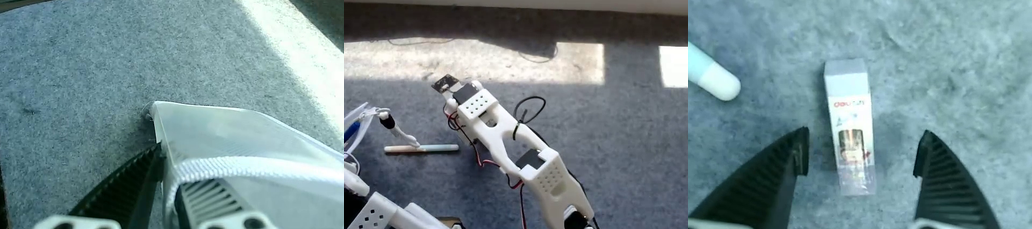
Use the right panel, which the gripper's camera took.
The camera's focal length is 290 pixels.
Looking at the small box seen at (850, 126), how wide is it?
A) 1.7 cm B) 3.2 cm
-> A
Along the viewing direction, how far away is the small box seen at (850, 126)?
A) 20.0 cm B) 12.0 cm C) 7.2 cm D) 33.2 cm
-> B
